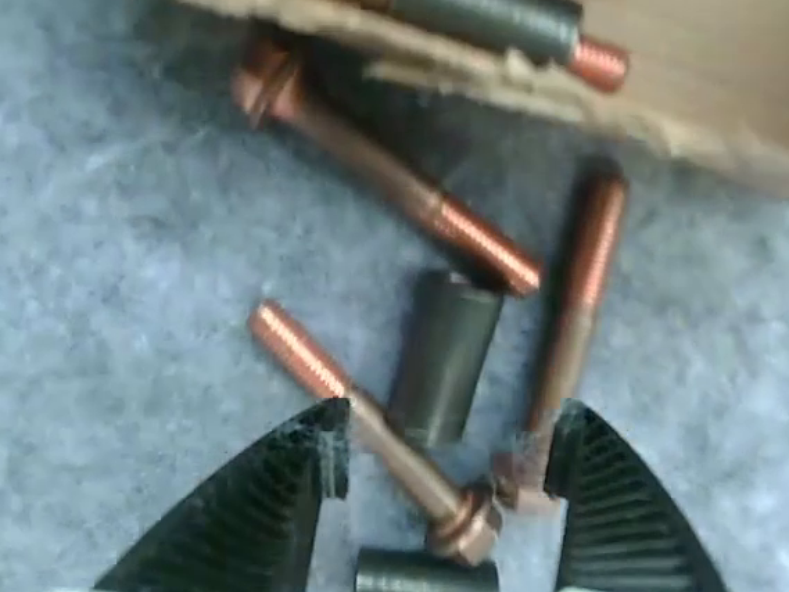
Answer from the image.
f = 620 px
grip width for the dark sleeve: 2 centimetres
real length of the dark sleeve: 4 centimetres
